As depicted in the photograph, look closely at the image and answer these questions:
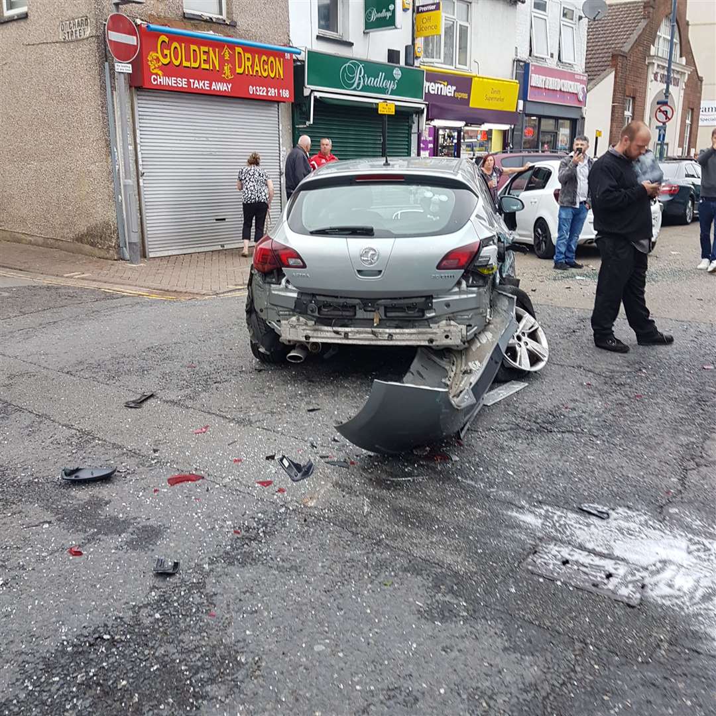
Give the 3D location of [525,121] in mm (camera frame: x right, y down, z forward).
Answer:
(5325, -7519, 24047)

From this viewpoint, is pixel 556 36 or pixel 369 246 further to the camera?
pixel 556 36

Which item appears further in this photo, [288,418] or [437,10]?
[437,10]

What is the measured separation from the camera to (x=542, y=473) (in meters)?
4.35

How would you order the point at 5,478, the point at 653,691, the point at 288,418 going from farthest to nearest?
the point at 288,418
the point at 5,478
the point at 653,691

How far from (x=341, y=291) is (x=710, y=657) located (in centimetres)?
345

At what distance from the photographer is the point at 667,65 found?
97.6ft

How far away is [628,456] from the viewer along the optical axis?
461cm

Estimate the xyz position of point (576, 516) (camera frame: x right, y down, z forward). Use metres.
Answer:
(1.10, 0.80, 3.82)

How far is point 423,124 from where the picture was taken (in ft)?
64.6

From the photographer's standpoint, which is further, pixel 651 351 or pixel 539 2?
pixel 539 2

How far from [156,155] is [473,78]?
11.1m

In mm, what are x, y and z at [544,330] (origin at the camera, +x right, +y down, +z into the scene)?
(1954, -288, 7914)

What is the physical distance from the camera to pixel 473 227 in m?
5.51

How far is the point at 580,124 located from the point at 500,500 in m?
26.1

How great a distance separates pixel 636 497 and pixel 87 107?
38.3 ft

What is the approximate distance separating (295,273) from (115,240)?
8.29 metres

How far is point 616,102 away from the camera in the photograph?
1177 inches

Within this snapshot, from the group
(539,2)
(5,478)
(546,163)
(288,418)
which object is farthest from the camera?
(539,2)

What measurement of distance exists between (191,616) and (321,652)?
571mm

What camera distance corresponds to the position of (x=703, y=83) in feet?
144

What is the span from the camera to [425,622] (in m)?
2.94

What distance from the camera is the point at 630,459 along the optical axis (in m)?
4.56
